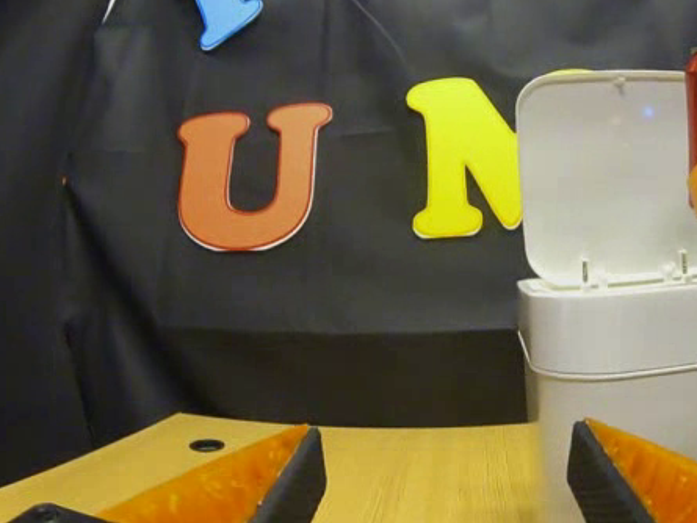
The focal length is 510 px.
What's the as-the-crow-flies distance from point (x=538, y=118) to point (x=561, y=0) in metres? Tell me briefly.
approx 0.527 m
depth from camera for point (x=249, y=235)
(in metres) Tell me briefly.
Looks like 0.837 m.
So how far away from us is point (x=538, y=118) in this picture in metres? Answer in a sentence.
I'd estimate 0.373 m.
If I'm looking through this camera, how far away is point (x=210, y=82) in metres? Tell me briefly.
Around 0.893 m.
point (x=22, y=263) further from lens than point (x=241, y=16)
No.
